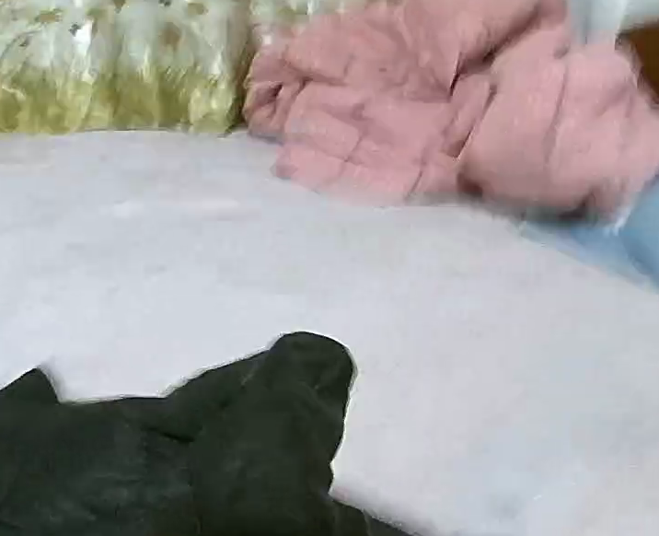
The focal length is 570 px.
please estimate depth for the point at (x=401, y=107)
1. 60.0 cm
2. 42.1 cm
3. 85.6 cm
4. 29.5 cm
3. 85.6 cm
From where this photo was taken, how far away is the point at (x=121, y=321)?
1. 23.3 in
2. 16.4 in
2. 16.4 in
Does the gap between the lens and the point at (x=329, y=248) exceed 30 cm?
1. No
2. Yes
2. Yes
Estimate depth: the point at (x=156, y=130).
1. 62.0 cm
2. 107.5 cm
2. 107.5 cm
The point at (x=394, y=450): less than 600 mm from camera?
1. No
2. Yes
2. Yes
